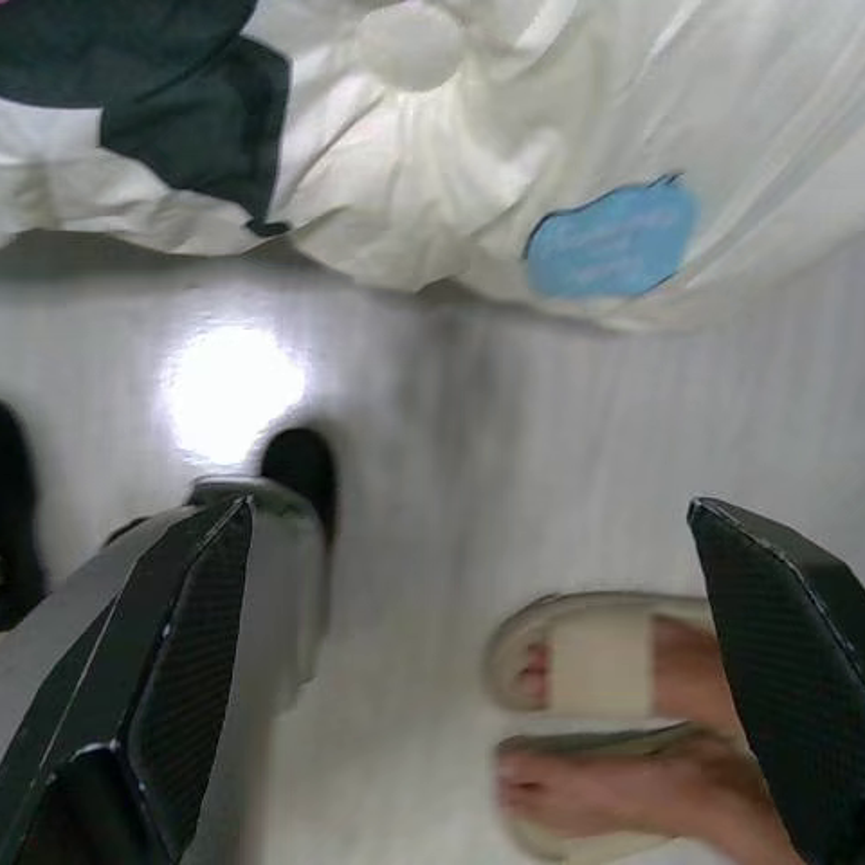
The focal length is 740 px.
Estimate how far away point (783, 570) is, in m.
0.09
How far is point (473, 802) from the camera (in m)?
0.69
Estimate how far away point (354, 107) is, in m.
0.30
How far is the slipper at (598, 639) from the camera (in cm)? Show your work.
Real span ~ 11.4 cm
Endpoints: (592, 716), (602, 594)
Apparent span = sqrt((602 - 592)**2 + (716 - 594)**2) = 122 px
Depth = focal length * real span / apparent span = 740 * 11.4 / 122 = 69.1 cm
